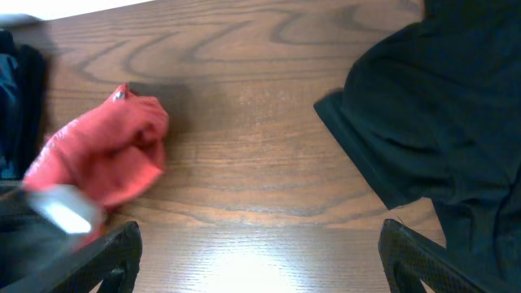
Q: What is the Euclidean distance from the gripper fingertips to the coral cloth at pixel (102,155)?
A: 9.2 inches
